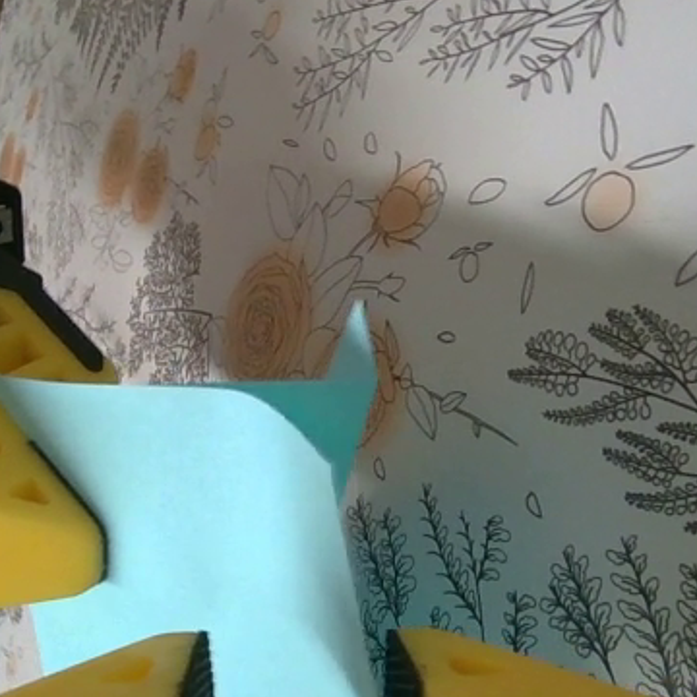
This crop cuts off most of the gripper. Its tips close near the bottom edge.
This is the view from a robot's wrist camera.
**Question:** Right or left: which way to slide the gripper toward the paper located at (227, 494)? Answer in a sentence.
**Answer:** It's left for the paper located at (227, 494).

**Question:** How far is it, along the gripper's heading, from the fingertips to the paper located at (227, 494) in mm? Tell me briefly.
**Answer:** 22 mm.

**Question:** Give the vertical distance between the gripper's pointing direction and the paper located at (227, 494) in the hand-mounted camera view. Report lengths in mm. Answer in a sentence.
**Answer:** Shift 10 mm up to line up.

